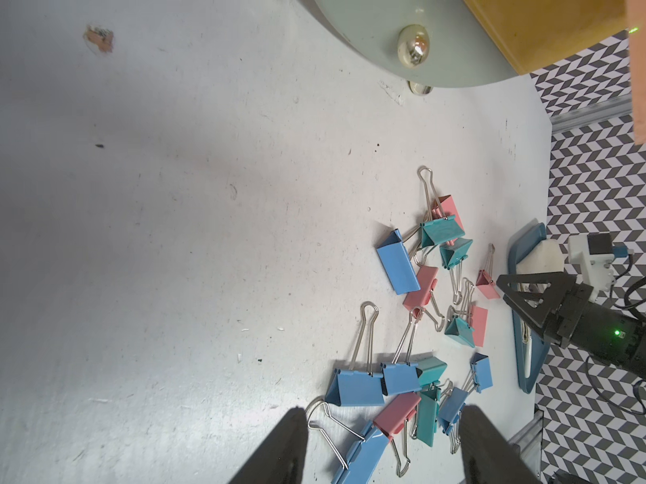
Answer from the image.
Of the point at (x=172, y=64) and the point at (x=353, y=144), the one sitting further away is the point at (x=353, y=144).
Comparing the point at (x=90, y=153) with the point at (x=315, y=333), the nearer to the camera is the point at (x=90, y=153).
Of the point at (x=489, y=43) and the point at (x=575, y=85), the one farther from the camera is the point at (x=575, y=85).
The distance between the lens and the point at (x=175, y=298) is 156mm.
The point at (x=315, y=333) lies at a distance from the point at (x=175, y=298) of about 94mm.
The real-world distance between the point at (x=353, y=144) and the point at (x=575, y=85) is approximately 674mm.
